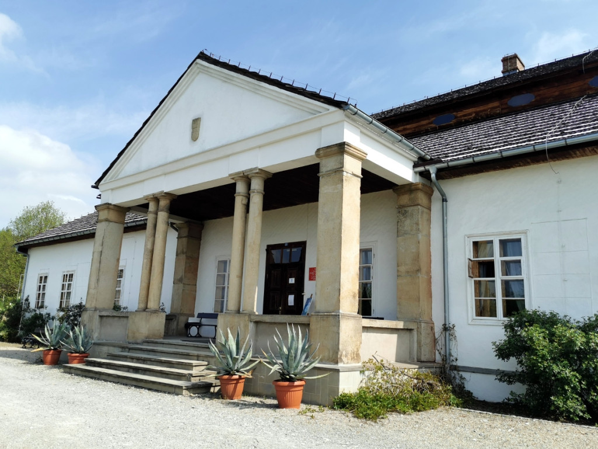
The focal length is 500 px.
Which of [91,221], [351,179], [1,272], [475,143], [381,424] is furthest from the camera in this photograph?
[1,272]

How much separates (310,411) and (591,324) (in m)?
4.45

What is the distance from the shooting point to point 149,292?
37.1ft

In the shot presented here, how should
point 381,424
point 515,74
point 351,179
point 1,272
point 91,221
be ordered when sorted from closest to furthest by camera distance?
point 381,424, point 351,179, point 515,74, point 91,221, point 1,272

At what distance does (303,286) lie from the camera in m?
12.3

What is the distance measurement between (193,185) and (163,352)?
3617mm

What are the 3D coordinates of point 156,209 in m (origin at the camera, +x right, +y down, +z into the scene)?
(-3.45, -0.36, 11.98)

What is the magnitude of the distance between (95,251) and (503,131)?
1024 centimetres

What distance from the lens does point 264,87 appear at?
9789 millimetres

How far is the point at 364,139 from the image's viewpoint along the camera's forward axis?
28.8 ft

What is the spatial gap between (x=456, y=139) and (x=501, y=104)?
249cm

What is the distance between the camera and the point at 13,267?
3797cm

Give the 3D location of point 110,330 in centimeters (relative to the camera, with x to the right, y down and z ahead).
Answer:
(-454, 253, 1193)

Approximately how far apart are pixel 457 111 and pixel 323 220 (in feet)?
23.5

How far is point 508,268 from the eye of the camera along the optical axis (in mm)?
9195

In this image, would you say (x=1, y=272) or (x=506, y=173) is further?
(x=1, y=272)

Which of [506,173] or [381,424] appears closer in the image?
[381,424]

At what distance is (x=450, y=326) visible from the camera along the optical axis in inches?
375

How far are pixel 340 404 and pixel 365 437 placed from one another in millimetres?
1466

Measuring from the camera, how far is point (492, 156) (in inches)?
358

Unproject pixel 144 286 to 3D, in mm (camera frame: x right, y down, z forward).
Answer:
(-3579, 1427, 11500)

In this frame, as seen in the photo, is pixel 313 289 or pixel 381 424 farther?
pixel 313 289

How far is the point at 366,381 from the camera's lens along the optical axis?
25.3 feet
